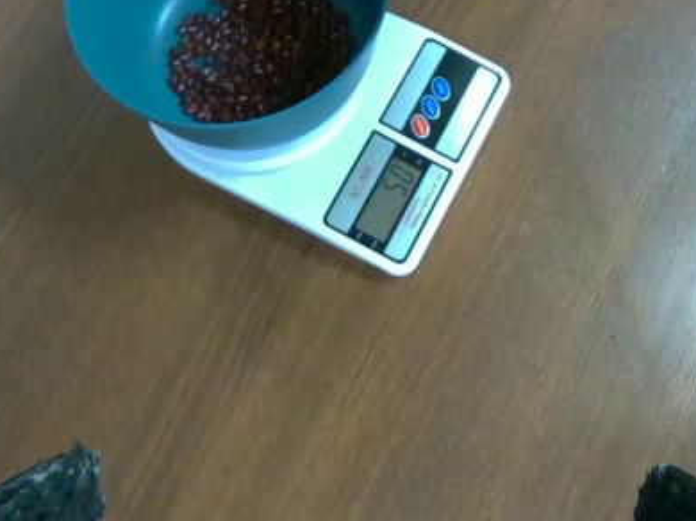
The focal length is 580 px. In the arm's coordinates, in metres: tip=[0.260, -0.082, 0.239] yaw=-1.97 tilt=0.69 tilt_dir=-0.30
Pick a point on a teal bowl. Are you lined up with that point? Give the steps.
Teal bowl: pixel (129, 2)
Going straight down, the gripper lands at: (408, 443)
Gap right in the image ≈ -0.159 m
Gap up in the image ≈ 0.245 m
Image right, in the arm's axes = (cos(yaw), sin(yaw)) = (cos(-1.97), sin(-1.97)) = (-0.389, -0.921)
Image up, in the arm's axes = (-sin(yaw), cos(yaw)) = (0.921, -0.389)
Move = gap right × image right + gap up × image up = -0.159 × (-0.389, -0.921) + 0.245 × (0.921, -0.389) = (0.287, 0.051) m
Target = tip + move = (0.260, -0.082) + (0.287, 0.051) = (0.547, -0.031) m
Length of the move = √(0.287² + 0.051²) = 0.291 m
Lined up (within 0.02 m)? 0.291 ≥ 0.02, so no
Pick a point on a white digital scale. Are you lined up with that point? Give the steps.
White digital scale: pixel (359, 181)
Going straight down, the gripper lands at: (408, 443)
Gap right in the image ≈ -0.029 m
Gap up in the image ≈ 0.155 m
Image right, in the arm's axes = (cos(yaw), sin(yaw)) = (cos(-1.97), sin(-1.97)) = (-0.389, -0.921)
Image up, in the arm's axes = (-sin(yaw), cos(yaw)) = (0.921, -0.389)
Move = gap right × image right + gap up × image up = -0.029 × (-0.389, -0.921) + 0.155 × (0.921, -0.389) = (0.154, -0.034) m
Target = tip + move = (0.260, -0.082) + (0.154, -0.034) = (0.414, -0.116) m
Length of the move = √(0.154² + (-0.034)²) = 0.158 m
Lined up (within 0.02 m)? 0.158 ≥ 0.02, so no
